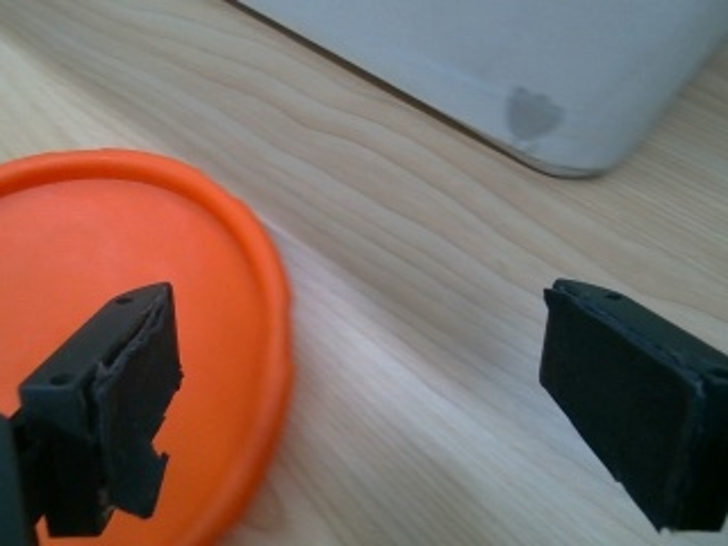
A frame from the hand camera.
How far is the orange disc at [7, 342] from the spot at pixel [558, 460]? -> Close to 17 centimetres.
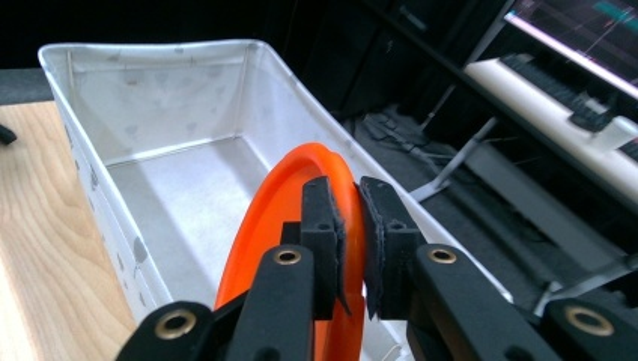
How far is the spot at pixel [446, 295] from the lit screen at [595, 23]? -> Close to 173 centimetres.
